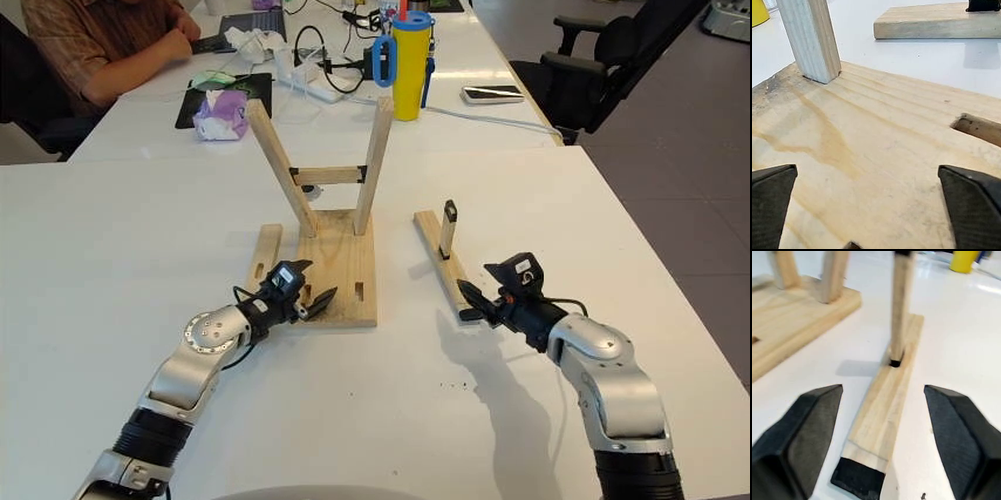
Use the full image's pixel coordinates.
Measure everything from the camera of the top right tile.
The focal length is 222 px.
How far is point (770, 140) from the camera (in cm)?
16.1
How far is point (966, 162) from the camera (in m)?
0.107
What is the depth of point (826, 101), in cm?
17.8
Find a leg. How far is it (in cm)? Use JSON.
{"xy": [803, 18], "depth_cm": 17.4}
